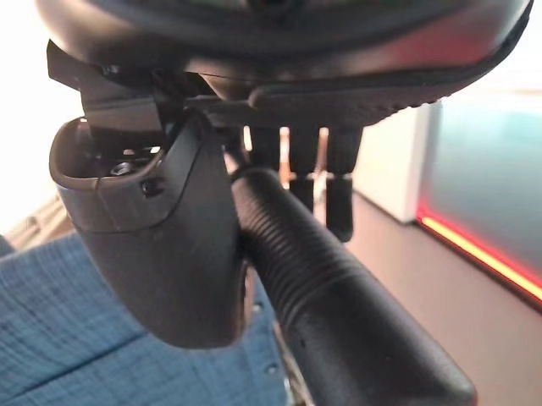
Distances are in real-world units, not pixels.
measured distance the spot at pixel column 211, row 325 to the spot at pixel column 152, row 314 ... 17 mm
farther of the spot at pixel column 312, row 125 and the spot at pixel column 350, row 260 ... The spot at pixel column 312, row 125
camera depth of the spot at pixel column 298, row 19 ... 43 mm
